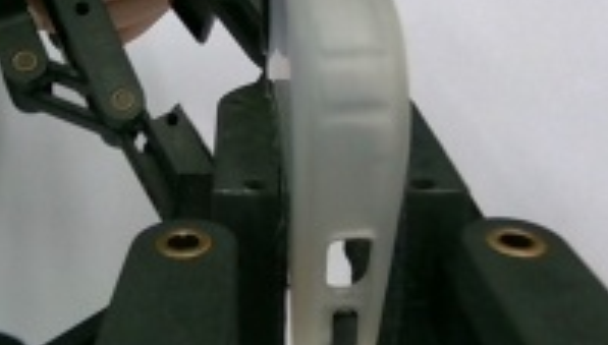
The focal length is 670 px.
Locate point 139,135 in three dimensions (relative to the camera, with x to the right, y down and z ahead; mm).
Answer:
(-39, -9, 155)

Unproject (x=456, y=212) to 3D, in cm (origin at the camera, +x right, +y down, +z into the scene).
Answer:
(1.8, 0.4, 8.1)

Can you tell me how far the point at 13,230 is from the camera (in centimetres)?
27.2

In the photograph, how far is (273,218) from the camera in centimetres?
8.1

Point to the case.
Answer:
(340, 19)

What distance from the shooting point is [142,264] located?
2.66 inches

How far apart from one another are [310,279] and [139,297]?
0.022 metres

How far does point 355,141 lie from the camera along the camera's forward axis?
6.6 centimetres

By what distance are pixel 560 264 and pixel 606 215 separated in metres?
0.241

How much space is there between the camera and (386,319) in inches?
3.25

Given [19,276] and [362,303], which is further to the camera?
[19,276]

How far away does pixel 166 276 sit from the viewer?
6.6cm

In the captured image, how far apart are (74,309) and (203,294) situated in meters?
0.205

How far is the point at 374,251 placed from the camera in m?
0.075

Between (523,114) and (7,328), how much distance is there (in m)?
0.248

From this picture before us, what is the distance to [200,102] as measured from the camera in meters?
0.327

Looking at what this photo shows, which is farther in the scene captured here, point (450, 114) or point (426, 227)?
point (450, 114)

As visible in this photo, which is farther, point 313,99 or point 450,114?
point 450,114
